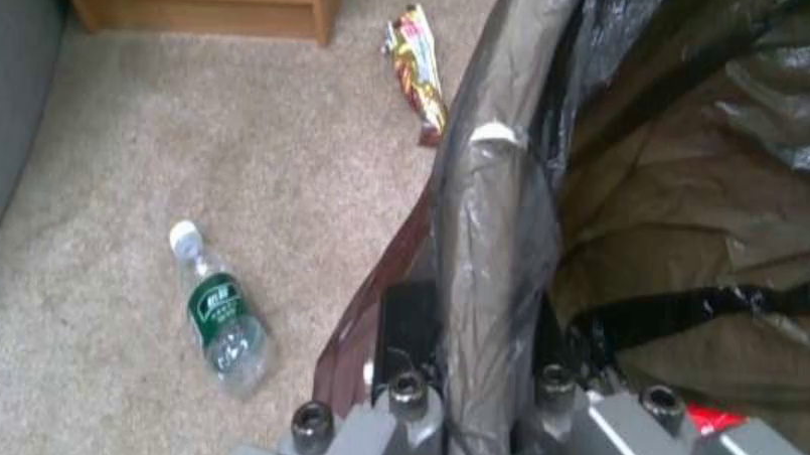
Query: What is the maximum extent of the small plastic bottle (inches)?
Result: ~7.7 inches
